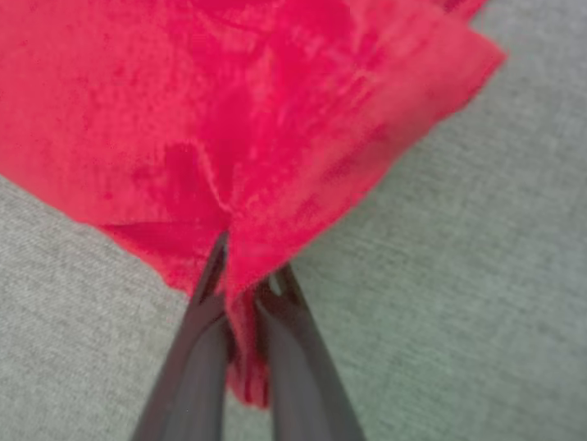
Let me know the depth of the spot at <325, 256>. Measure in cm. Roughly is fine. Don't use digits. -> ten centimetres
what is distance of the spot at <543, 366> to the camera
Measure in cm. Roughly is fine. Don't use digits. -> eleven centimetres
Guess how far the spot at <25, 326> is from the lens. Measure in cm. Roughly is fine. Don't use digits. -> eleven centimetres
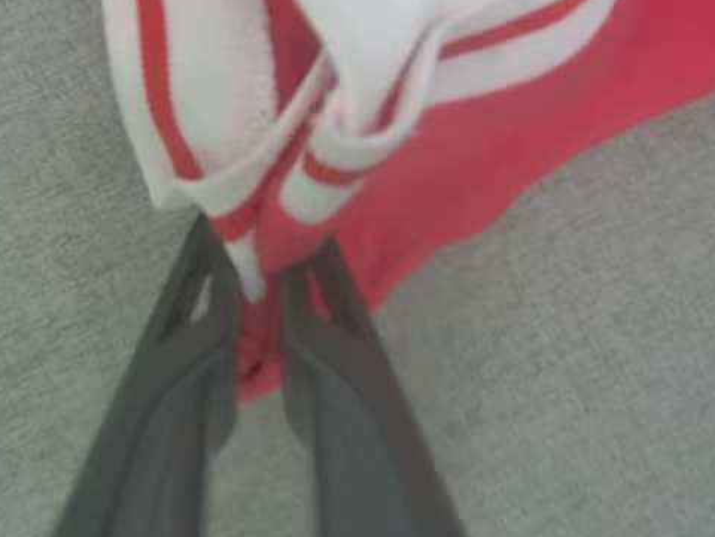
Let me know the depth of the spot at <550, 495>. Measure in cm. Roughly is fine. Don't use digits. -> sixteen centimetres
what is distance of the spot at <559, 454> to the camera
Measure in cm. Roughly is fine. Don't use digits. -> sixteen centimetres
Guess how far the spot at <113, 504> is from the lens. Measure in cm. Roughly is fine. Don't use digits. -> six centimetres
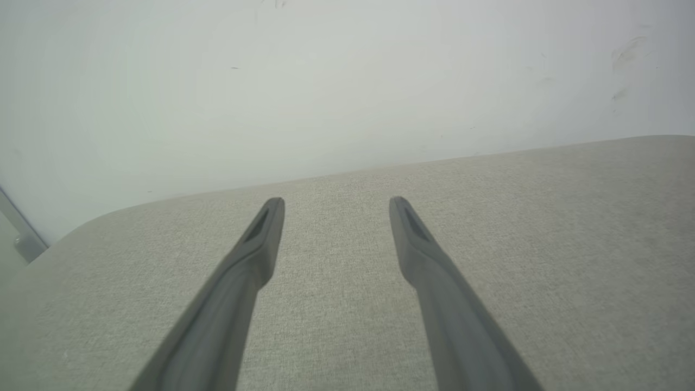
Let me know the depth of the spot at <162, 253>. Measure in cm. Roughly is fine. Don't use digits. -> twenty-nine centimetres
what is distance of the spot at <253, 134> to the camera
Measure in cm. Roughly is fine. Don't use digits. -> fifty-six centimetres
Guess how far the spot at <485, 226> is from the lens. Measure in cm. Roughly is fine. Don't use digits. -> twenty-six centimetres
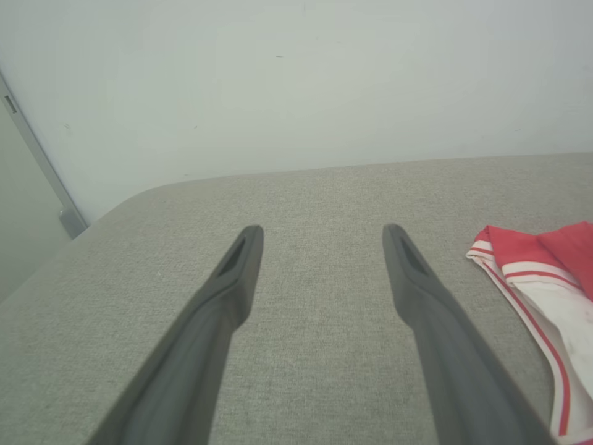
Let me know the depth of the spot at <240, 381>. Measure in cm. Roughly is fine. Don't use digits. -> twenty-one centimetres
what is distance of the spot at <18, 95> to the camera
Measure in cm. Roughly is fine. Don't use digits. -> seventy-two centimetres
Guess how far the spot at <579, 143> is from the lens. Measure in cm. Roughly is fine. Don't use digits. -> fifty-seven centimetres
